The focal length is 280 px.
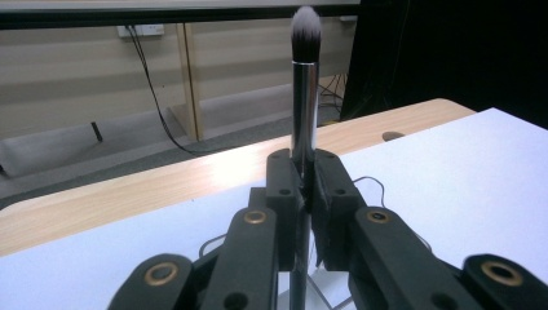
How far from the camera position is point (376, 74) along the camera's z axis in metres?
1.416

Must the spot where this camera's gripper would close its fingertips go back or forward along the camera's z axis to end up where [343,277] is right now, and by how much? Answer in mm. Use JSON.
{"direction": "forward", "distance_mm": 127}

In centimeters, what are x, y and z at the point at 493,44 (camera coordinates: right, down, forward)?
(76.4, -38.2, 96.4)

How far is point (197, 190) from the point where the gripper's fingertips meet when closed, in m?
0.262

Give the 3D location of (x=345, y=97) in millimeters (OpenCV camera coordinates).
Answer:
(378, -297, 1460)

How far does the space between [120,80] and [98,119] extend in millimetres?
201

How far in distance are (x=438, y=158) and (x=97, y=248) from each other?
0.430m

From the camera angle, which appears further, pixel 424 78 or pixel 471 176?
pixel 424 78

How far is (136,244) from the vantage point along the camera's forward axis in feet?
0.836

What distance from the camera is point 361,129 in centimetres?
49.3

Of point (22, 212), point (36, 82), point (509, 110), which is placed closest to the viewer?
point (22, 212)

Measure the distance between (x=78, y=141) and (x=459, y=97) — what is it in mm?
1868

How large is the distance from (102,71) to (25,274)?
1102 millimetres

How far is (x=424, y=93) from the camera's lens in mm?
1279

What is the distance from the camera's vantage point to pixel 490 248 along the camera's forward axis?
0.909 ft

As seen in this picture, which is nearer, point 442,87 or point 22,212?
point 22,212

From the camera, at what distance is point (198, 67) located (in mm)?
1342

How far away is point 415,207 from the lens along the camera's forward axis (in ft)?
1.039

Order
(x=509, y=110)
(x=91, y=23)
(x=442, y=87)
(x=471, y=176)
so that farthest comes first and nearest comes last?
(x=442, y=87) > (x=509, y=110) > (x=91, y=23) > (x=471, y=176)

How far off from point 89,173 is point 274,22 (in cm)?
117.2

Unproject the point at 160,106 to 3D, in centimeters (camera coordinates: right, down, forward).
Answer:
(-53.4, -22.7, 132.6)

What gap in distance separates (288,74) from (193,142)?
682 millimetres

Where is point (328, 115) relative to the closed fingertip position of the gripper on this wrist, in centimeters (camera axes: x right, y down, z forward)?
(38.3, -28.1, 186.9)

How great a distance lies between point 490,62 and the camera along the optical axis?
986 mm

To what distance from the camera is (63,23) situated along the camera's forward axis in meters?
0.708

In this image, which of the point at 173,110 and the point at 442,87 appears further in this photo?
the point at 173,110

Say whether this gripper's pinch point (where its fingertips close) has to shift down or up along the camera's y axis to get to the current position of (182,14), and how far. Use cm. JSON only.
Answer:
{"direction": "up", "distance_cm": 42.4}
